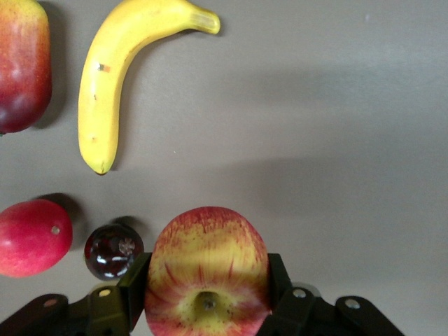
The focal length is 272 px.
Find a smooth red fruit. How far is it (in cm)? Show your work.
Location: (32, 236)
Endpoints: (36, 199), (36, 274)
Span in the image = 274 - 199 = 75 px
Actual span ≈ 7.5 cm
Depth = focal length × actual span / span in the image = 272 × 7.5 / 75 = 27.2 cm
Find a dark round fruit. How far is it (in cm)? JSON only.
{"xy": [113, 251], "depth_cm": 27.3}
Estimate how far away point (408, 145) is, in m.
0.296
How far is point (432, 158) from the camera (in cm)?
30.0
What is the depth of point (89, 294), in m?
0.112
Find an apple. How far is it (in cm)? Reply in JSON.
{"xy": [206, 269], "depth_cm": 12.1}
